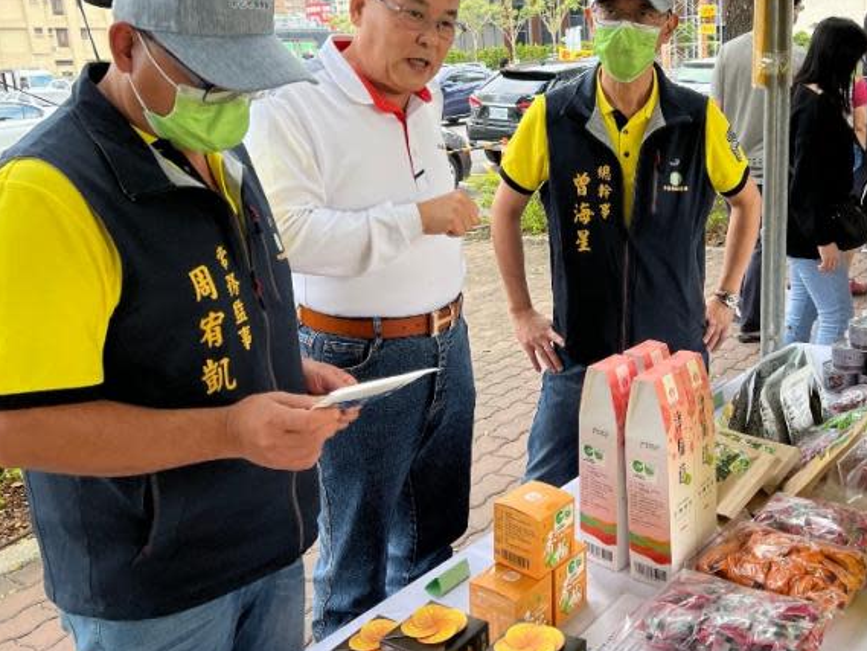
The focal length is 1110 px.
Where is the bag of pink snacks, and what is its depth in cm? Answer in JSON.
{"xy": [735, 628], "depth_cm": 114.5}
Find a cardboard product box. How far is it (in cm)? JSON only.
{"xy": [659, 477], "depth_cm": 125.0}
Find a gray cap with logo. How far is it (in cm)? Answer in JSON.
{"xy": [204, 6], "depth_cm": 124.3}
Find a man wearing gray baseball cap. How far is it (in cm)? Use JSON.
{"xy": [620, 206], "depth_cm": 200.5}
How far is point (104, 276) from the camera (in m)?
1.168
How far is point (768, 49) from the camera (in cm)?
220.6
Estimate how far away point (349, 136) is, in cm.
176.8
